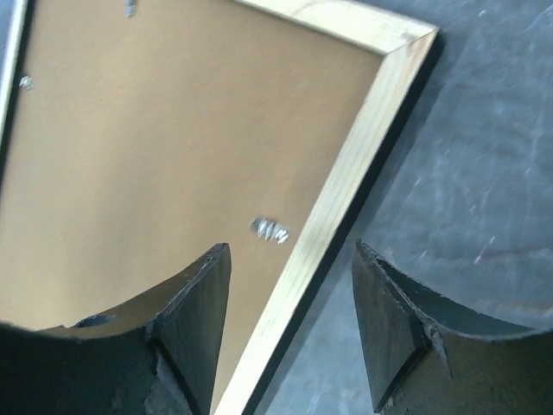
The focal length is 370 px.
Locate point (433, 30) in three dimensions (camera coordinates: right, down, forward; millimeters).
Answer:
(61, -69, 142)

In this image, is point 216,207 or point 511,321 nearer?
point 511,321

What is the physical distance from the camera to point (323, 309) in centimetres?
19.7

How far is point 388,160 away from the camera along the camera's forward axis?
0.570ft

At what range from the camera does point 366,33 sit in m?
0.159

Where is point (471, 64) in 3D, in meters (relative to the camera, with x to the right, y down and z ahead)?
(0.082, -0.060, 0.153)

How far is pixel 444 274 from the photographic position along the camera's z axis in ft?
0.534

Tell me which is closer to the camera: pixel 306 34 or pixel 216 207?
pixel 306 34

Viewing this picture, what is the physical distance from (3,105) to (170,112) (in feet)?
0.649

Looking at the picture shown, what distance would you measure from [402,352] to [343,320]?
0.115 metres

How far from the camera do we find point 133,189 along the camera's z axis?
10.31 inches

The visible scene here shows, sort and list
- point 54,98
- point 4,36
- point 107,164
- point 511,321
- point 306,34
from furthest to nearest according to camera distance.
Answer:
1. point 4,36
2. point 54,98
3. point 107,164
4. point 306,34
5. point 511,321

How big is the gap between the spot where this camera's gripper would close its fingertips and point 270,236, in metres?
0.052

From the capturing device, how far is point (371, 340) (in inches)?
4.34

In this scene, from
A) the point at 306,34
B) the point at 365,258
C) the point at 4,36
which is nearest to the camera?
the point at 365,258

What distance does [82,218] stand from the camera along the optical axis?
29.5cm

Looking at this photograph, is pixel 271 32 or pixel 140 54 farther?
pixel 140 54

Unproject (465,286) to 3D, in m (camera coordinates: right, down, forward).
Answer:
(0.083, 0.035, 0.158)

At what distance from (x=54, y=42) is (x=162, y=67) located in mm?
134

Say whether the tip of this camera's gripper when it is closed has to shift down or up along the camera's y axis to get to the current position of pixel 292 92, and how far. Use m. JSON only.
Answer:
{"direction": "up", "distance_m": 0.075}

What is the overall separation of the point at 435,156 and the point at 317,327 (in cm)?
10.6

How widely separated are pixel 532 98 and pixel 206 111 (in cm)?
16.4

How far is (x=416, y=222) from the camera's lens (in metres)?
0.168

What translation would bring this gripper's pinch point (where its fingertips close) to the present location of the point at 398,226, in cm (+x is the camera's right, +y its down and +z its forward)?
(5.2, -0.9, 2.4)

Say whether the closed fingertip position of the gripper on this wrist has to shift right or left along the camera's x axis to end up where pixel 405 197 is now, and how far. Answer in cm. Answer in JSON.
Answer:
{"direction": "right", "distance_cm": 5.4}

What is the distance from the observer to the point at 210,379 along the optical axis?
116 millimetres

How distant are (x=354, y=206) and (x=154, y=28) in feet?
0.583
